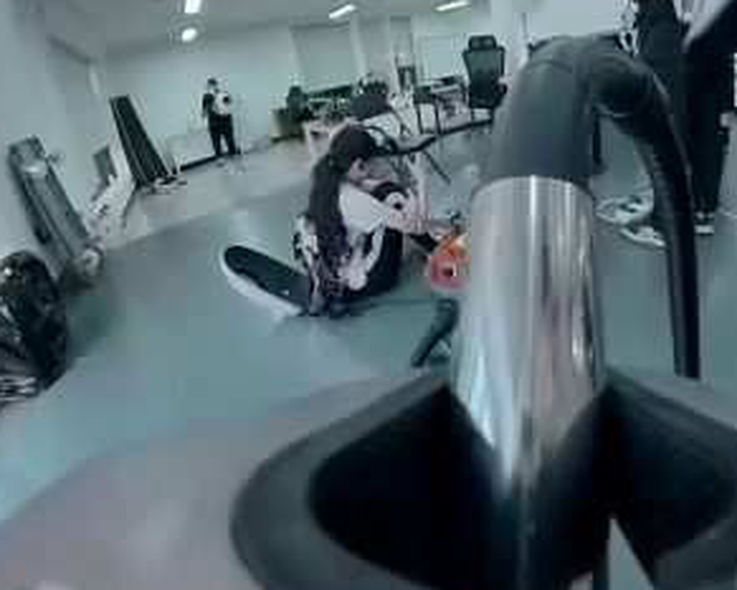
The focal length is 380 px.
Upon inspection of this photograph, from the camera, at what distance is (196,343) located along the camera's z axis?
1.853 m

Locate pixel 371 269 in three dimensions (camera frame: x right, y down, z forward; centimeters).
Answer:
(0.9, -10.2, 164.9)

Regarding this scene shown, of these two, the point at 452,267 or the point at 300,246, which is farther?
the point at 300,246

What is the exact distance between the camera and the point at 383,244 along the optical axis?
161.2cm

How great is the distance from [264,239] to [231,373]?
4.814 feet

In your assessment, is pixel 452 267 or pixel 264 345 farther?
pixel 264 345

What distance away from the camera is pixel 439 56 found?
608.6 centimetres

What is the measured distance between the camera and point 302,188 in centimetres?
386.4

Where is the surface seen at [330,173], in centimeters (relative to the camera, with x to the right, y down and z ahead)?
(-16.5, -46.6, 152.5)

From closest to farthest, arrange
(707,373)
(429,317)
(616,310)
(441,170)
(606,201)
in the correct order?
1. (707,373)
2. (616,310)
3. (429,317)
4. (606,201)
5. (441,170)

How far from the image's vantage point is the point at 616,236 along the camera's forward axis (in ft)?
5.103

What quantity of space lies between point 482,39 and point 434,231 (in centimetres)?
325.4

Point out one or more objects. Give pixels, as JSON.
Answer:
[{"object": "chrome wand", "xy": [530, 287]}]

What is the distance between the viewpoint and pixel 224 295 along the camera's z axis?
2191 mm

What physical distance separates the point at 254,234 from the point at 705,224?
293.6cm

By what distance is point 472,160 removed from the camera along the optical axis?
10.363 feet

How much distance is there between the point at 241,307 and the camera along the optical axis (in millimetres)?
2020

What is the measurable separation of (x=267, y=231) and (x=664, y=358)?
269.7cm
